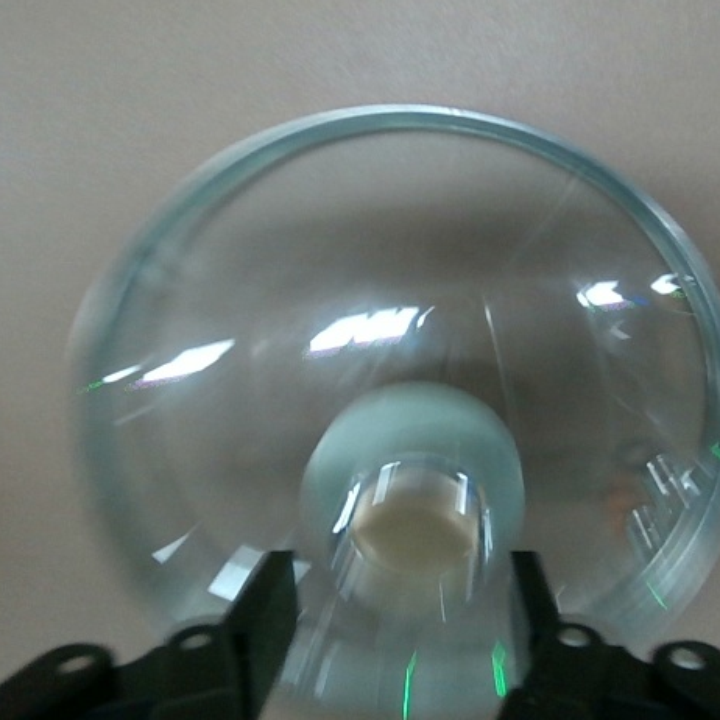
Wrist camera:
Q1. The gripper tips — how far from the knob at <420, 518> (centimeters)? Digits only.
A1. 1.7

